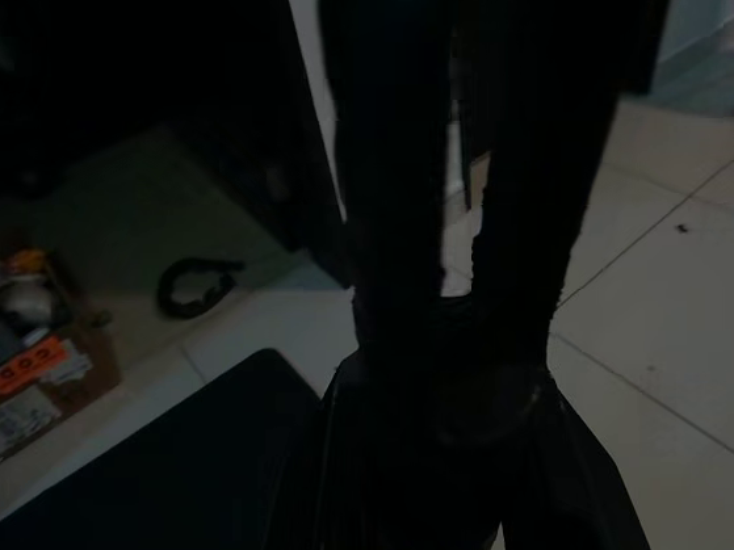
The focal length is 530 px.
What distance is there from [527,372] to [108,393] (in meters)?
1.134

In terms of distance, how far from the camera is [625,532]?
0.062 metres

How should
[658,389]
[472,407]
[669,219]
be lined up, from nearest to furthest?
[472,407] < [658,389] < [669,219]

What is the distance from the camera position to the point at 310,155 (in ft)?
3.029

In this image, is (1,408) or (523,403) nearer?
(523,403)

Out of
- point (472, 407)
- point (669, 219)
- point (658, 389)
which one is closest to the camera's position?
point (472, 407)

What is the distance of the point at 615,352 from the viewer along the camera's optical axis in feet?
3.124

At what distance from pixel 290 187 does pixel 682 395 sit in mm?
814

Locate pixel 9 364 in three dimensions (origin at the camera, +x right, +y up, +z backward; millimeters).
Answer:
(-595, -148, -915)

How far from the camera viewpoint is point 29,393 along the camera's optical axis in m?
0.956

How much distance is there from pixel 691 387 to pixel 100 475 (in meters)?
1.021

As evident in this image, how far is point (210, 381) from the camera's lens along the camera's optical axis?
103.5 centimetres

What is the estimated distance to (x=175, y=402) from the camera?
1.016 m

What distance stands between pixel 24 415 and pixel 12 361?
11.5cm

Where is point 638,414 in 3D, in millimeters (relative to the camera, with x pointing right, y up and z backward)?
(454, -232, -875)

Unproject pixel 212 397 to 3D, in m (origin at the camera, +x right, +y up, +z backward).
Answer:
(-0.287, -0.226, -1.009)

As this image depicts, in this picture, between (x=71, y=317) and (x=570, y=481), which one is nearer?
(x=570, y=481)

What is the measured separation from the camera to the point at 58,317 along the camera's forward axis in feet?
3.448

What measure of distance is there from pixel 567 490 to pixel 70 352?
3.491ft

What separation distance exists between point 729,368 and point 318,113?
833 mm

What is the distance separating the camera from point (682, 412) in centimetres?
86.6

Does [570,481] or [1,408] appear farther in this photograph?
[1,408]

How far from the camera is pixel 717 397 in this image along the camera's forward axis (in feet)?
2.871
